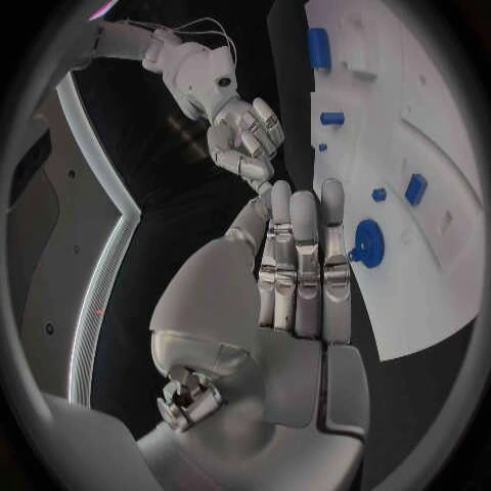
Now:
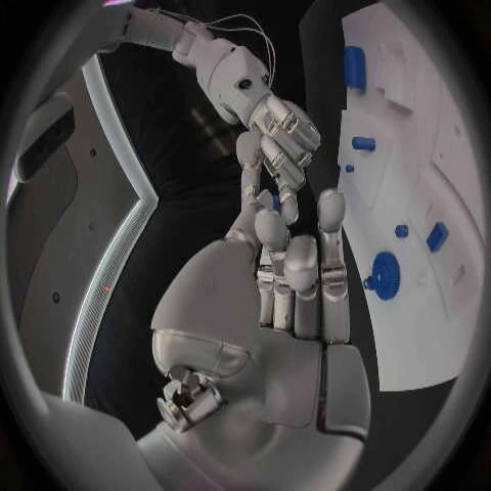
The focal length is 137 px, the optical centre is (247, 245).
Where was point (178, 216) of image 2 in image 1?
[162, 226]
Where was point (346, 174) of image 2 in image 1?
[320, 154]
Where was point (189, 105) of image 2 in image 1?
[163, 113]
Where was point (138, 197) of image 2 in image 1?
[120, 213]
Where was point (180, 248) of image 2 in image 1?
[167, 257]
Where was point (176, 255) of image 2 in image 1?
[163, 265]
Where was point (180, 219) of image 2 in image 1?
[164, 228]
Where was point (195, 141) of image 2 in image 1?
[173, 148]
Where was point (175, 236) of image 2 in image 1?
[161, 247]
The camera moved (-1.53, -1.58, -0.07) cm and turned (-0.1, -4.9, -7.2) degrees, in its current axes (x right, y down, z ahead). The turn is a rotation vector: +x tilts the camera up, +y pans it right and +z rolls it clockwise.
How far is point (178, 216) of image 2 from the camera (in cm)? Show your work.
Same point in image 1: (162, 226)
Lens distortion: too large to triangulate
Depth by eye ≈ 110.3 cm
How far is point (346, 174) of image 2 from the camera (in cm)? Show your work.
Same point in image 1: (320, 154)
Lens distortion: too large to triangulate
Depth by eye ≈ 25.5 cm
